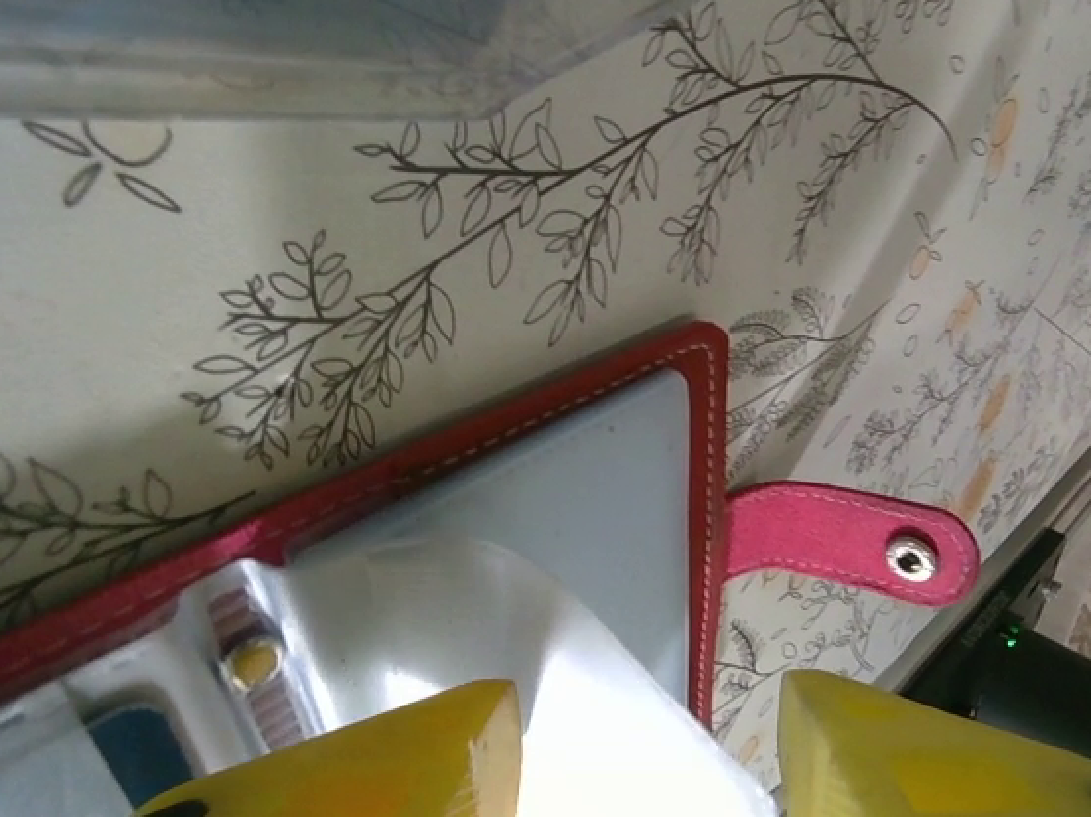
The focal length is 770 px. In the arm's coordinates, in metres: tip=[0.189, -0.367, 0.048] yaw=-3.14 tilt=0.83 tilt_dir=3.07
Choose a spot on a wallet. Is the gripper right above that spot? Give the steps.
Wallet: pixel (571, 458)
Spot straight below the gripper: (536, 631)
Offset right in the image ≈ 0.009 m
Offset up in the image ≈ 0.023 m
Image right, in the arm's axes = (cos(yaw), sin(yaw)) = (cos(-3.14), sin(-3.14)) = (-1.000, -0.002)
Image up, in the arm's axes = (-sin(yaw), cos(yaw)) = (0.002, -1.000)
Move = offset right × image right + offset up × image up = 0.009 × (-1.000, -0.002) + 0.023 × (0.002, -1.000) = (-0.009, -0.023) m
New position = tip + move = (0.189, -0.367) + (-0.009, -0.023) = (0.180, -0.390) m
Length of the move = √((-0.009)² + (-0.023)²) = 0.025 m
Lined up (within 0.02 m)? 0.025 ≥ 0.02, so no
